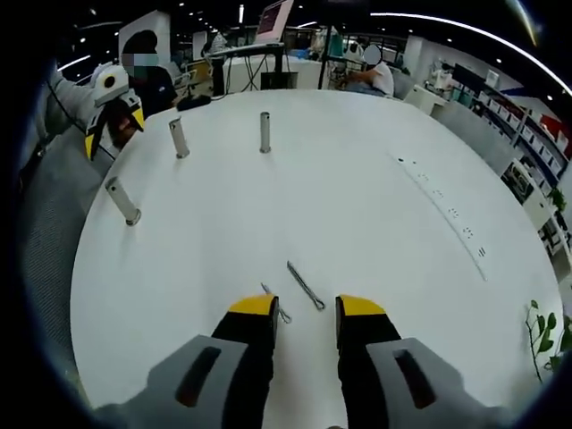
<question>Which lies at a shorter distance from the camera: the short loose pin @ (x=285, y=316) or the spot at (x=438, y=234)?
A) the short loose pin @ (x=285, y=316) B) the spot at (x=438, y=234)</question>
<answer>A</answer>
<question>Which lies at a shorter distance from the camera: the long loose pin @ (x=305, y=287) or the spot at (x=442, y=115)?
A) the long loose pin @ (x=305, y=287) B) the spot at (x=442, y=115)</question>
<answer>A</answer>
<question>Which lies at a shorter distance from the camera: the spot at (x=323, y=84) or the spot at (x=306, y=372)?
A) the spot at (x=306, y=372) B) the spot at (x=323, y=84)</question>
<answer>A</answer>
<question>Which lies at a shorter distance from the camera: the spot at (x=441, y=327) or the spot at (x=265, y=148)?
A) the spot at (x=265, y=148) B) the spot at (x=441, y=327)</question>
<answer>B</answer>
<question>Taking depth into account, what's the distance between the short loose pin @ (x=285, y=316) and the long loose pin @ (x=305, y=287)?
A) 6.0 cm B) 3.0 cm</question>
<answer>B</answer>
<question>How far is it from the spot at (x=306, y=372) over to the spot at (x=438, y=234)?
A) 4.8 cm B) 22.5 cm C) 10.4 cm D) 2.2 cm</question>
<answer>B</answer>
